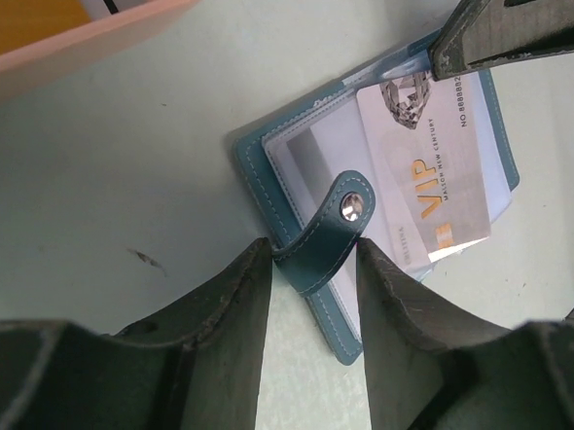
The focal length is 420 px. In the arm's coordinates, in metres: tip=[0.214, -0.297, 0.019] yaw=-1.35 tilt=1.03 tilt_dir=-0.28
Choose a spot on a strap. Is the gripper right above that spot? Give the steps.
Strap: at (309, 259)
Going straight down, the gripper lands at: (312, 247)
Gap right in the image ≈ -0.007 m
Gap up in the image ≈ -0.003 m
Image right, in the arm's axes = (cos(yaw), sin(yaw)) = (cos(-1.35), sin(-1.35)) = (0.219, -0.976)
Image up, in the arm's axes = (-sin(yaw), cos(yaw)) = (0.976, 0.219)
Move = gap right × image right + gap up × image up = -0.007 × (0.219, -0.976) + (-0.003) × (0.976, 0.219) = (-0.004, 0.006) m
New position = tip + move = (0.214, -0.297) + (-0.004, 0.006) = (0.210, -0.291) m
Length of the move = √((-0.004)² + 0.006²) = 0.007 m
Lined up (within 0.02 m)? 0.007 < 0.02, so yes
